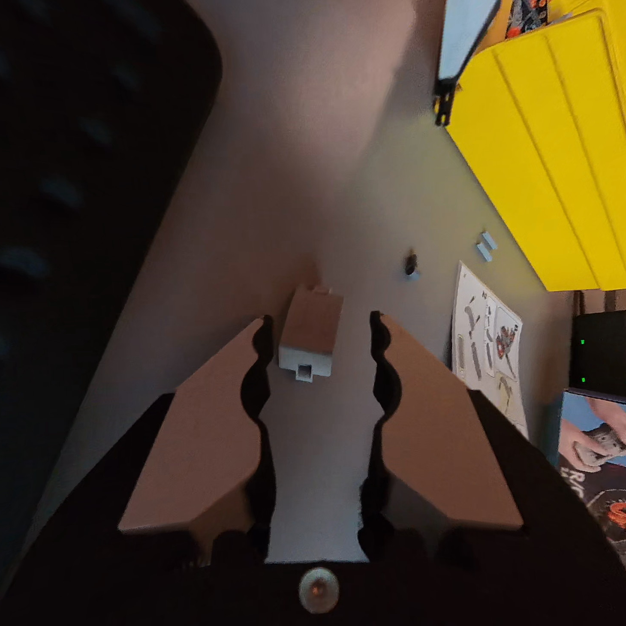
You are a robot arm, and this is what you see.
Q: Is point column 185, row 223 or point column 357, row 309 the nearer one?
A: Closer: point column 185, row 223
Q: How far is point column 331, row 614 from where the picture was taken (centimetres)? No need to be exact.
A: Close to 4 cm.
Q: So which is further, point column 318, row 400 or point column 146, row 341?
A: Point column 318, row 400 is farther.
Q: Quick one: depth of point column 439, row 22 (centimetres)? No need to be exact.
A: The depth is 29 cm.
